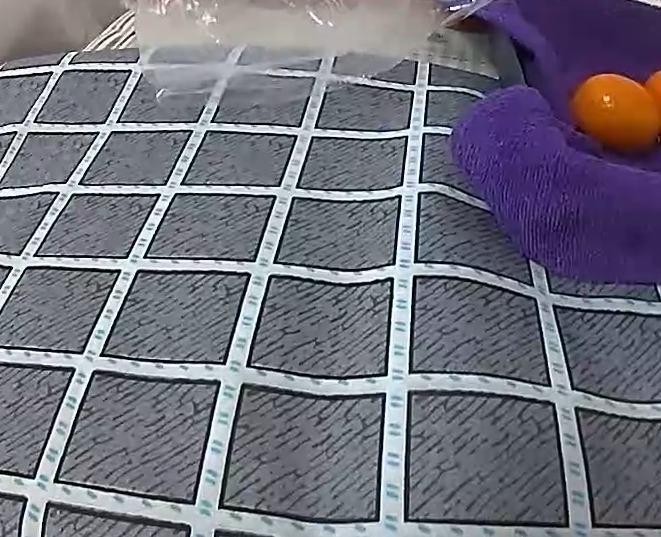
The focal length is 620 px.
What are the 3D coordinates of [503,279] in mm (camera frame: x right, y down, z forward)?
(50, 3, 176)

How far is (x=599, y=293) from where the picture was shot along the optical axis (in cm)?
17.7

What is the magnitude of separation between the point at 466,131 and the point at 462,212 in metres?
0.027

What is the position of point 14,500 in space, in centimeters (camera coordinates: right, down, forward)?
(-7.9, 4.9, 12.8)

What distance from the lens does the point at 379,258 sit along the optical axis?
0.185 meters

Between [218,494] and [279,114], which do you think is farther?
[279,114]

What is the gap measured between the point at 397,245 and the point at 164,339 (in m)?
0.073

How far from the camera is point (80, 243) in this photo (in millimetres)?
198

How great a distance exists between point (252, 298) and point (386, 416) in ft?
0.177

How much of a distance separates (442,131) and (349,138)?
3.5cm

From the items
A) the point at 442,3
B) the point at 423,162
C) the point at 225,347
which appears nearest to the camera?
the point at 225,347

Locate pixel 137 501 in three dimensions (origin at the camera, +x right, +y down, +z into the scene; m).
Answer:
(-0.046, 0.049, 0.129)

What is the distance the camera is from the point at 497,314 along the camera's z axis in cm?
16.5

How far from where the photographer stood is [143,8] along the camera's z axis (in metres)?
0.276

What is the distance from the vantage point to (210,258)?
18.7cm

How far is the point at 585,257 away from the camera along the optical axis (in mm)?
175

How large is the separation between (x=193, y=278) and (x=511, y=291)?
0.306 feet

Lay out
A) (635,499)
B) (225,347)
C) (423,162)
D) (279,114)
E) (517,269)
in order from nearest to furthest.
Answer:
1. (635,499)
2. (225,347)
3. (517,269)
4. (423,162)
5. (279,114)

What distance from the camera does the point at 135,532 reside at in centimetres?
12.3

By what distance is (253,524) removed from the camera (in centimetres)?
12.5

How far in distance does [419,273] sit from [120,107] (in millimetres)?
160

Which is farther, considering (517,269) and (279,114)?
(279,114)

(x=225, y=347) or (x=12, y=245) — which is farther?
(x=12, y=245)
